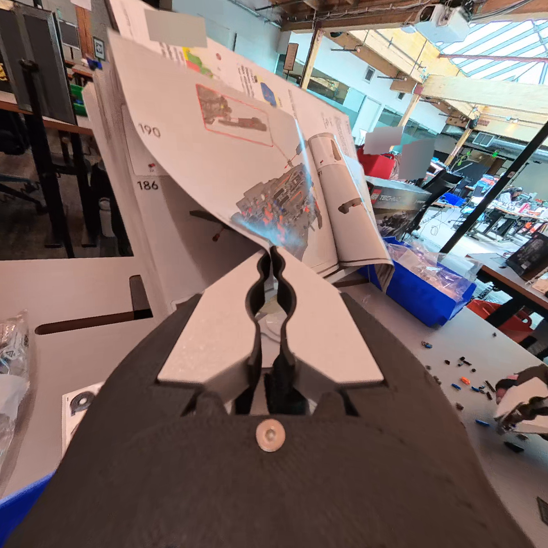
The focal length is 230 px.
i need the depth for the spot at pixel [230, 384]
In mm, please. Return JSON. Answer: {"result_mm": 68}
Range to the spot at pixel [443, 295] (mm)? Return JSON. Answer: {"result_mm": 574}
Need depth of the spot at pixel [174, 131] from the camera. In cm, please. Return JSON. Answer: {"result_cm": 17.0}
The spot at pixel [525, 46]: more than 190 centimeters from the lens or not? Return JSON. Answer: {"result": true}
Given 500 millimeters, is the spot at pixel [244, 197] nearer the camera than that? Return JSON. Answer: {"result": true}
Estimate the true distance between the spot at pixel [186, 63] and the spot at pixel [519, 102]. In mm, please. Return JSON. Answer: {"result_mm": 7387}
